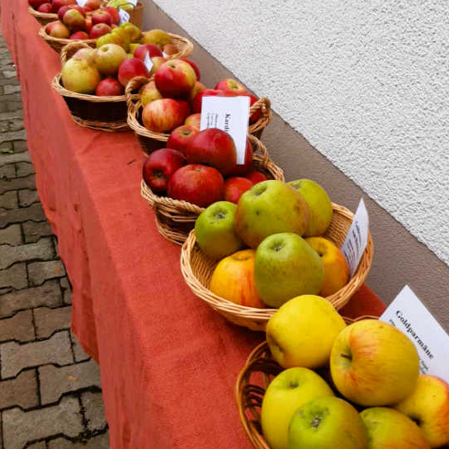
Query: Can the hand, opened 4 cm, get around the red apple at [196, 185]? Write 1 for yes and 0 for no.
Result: 0
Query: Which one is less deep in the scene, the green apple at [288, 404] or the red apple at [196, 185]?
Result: the green apple
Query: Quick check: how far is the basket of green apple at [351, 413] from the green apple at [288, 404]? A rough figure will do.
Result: 6 cm
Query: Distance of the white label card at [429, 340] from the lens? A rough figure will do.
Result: 76 cm
